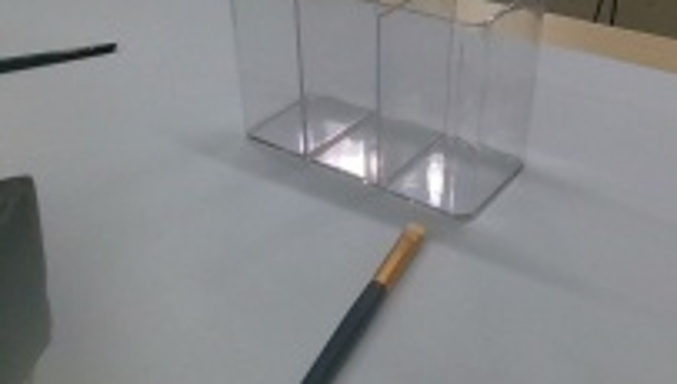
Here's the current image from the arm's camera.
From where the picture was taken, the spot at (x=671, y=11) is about 57 in away.
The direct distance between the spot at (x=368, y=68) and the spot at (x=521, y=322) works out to 4 in.
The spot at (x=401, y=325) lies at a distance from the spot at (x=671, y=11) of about 56 in.
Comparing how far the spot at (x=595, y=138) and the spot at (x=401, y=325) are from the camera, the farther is the spot at (x=595, y=138).
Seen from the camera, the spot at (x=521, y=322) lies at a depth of 10 in.
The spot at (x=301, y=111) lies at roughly 13 in from the camera.
